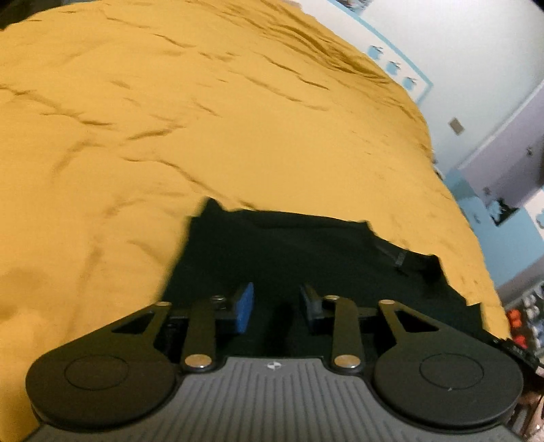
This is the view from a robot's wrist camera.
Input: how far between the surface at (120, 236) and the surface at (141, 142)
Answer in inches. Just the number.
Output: 3.9
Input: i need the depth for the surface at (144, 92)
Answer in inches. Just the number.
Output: 8.8
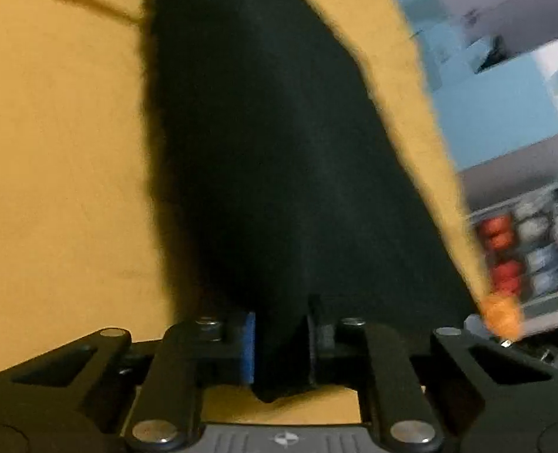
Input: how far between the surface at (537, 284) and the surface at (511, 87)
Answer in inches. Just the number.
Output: 34.8
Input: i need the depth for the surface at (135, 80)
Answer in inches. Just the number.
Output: 8.8
